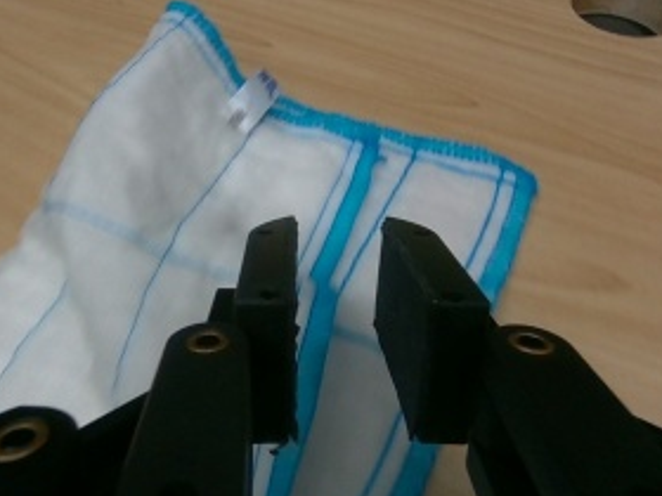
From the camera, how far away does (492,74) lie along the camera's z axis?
9.06 inches

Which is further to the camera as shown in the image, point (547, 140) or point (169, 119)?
point (547, 140)

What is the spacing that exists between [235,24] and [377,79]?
8.1 centimetres

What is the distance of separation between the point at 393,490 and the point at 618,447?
8.6cm

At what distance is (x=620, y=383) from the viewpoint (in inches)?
5.91

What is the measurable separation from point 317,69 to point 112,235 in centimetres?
12.2

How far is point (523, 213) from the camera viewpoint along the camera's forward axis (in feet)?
0.599

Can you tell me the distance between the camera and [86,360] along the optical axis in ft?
0.483

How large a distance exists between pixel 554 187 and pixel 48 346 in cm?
17.9

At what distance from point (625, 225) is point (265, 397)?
15.6cm

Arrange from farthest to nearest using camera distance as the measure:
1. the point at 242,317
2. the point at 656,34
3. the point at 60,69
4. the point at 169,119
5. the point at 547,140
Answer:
the point at 656,34 → the point at 60,69 → the point at 547,140 → the point at 169,119 → the point at 242,317

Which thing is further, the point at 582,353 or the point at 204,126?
the point at 204,126

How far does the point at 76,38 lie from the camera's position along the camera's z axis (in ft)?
0.798

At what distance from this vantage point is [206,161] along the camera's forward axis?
186mm

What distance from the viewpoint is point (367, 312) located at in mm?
158

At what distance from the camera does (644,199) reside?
0.190 m

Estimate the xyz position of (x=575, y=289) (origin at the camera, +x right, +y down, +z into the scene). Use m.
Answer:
(0.076, 0.013, 0.167)

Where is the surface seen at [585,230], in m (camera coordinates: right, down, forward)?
(0.085, -0.006, 0.181)

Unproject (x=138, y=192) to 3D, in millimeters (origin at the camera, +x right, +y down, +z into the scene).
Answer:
(-64, -19, 166)

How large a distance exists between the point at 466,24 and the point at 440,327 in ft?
0.714

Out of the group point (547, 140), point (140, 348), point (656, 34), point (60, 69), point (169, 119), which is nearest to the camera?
point (140, 348)

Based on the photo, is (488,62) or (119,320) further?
(488,62)

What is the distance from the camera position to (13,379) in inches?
5.63
